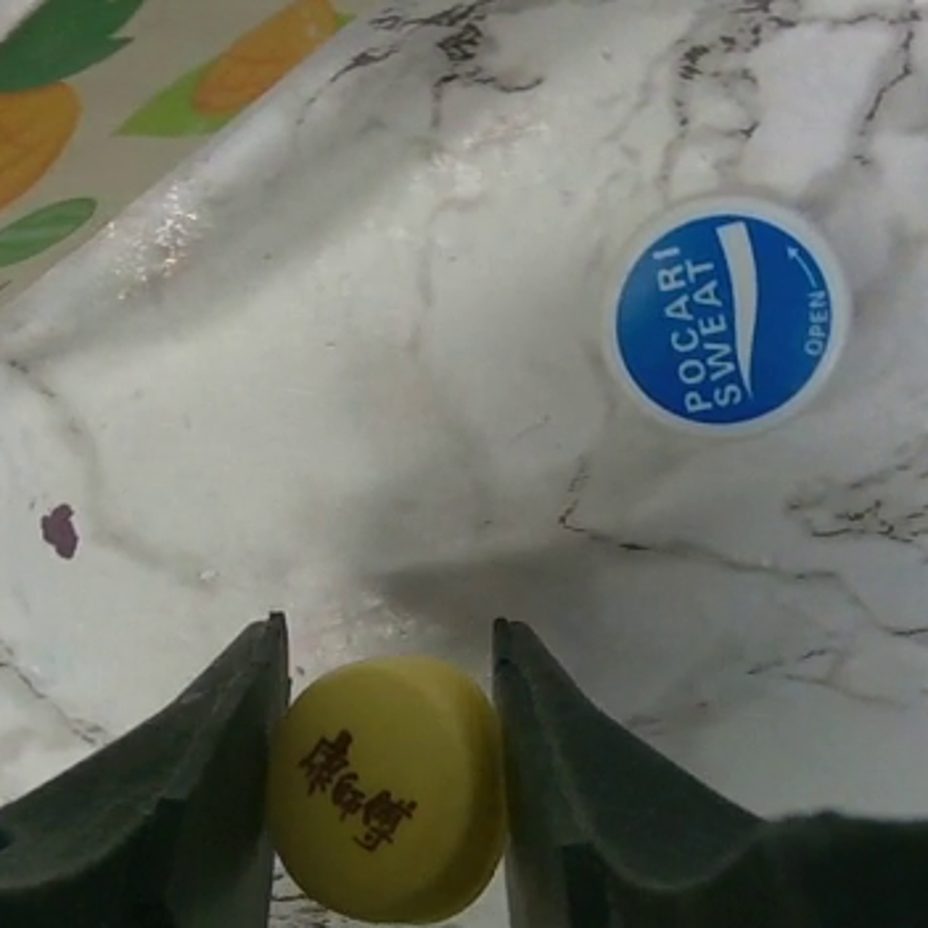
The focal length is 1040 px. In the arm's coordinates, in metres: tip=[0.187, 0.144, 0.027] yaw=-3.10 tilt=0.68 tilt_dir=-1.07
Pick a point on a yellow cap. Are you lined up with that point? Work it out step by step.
Yellow cap: pixel (387, 812)
Where the gripper would land, going straight down: (432, 617)
Error right in the image ≈ 0.013 m (as if seen from straight overhead; perspective puts the point's pixel left of the landing spot)
Error up in the image ≈ -0.005 m
Image right, in the arm's axes = (cos(yaw), sin(yaw)) = (cos(-3.10), sin(-3.10)) = (-0.999, -0.042)
Image up, in the arm's axes = (-sin(yaw), cos(yaw)) = (0.042, -0.999)
Move = error right × image right + error up × image up = 0.013 × (-0.999, -0.042) + (-0.005) × (0.042, -0.999) = (-0.013, 0.004) m
New position = tip + move = (0.187, 0.144) + (-0.013, 0.004) = (0.174, 0.148) m
Distance to move = √((-0.013)² + 0.004²) = 0.014 m
Lined up (within 0.02 m)? 0.014 < 0.02, so yes
